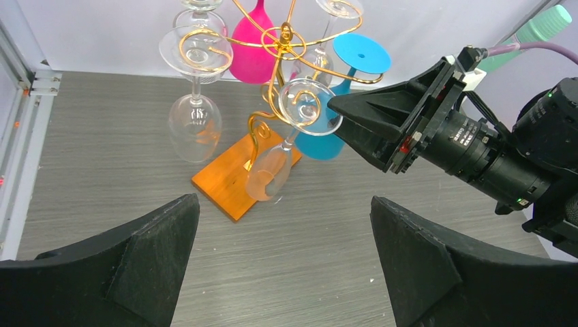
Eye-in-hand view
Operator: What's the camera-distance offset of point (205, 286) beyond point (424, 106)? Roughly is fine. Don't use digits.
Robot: Twenty-one centimetres.
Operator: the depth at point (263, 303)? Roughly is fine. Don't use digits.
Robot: Fifty centimetres.
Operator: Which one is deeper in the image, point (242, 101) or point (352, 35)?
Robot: Point (242, 101).
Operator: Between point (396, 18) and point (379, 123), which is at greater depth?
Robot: Point (396, 18).
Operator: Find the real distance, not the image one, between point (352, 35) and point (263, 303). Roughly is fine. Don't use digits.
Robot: Forty-four centimetres.
